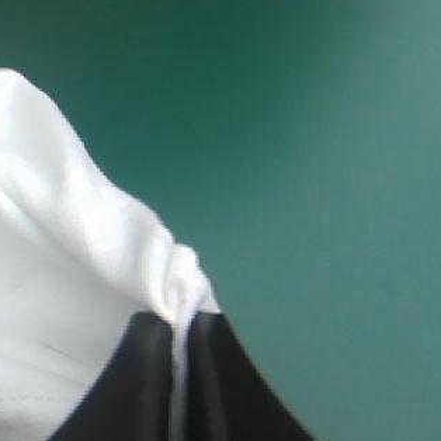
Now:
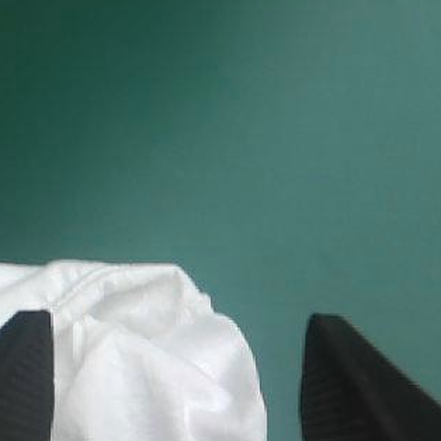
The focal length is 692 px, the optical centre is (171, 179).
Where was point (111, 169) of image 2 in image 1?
[225, 217]
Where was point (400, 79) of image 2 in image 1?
[440, 161]
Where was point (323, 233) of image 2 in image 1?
[384, 268]
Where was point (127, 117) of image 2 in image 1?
[236, 182]
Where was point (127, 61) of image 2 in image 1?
[235, 143]
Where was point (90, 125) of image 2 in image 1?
[209, 187]
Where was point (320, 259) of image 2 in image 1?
[382, 285]
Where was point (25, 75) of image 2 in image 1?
[163, 151]
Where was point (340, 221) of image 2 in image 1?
[396, 259]
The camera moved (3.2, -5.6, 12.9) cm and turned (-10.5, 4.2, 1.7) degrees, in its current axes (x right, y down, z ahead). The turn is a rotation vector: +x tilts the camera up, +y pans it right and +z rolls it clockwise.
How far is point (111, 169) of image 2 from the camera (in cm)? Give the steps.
Same point in image 1: (225, 217)
Lens distortion: small
With the camera's turn undone = (225, 217) rotated by (10.5, -4.2, -1.7) degrees = (173, 89)
Parallax in y = 89 - 169 = -80 px
Pixels from centre = 89 - 179 = -90 px
Depth = (focal length · move down - pixels from centre · move ahead) / parallax = (692 · (-5.6) - (-90) · 12.9) / (-80) = (-3875.2 - (-1161)) / (-80) = -2714.2 / (-80) = 33.9 cm
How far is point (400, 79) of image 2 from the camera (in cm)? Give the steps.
Same point in image 1: (440, 161)
Lens distortion: small
With the camera's turn undone = (440, 161) rotated by (10.5, -4.2, -1.7) degrees = (386, 27)
Parallax in y = 27 - 79 = -52 px
Pixels from centre = 27 - 179 = -152 px
Depth = (focal length · move down - pixels from centre · move ahead) / parallax = (692 · (-5.6) - (-152) · 12.9) / (-52) = (-3875.2 - (-1960.8)) / (-52) = -1914.4 / (-52) = 36.8 cm
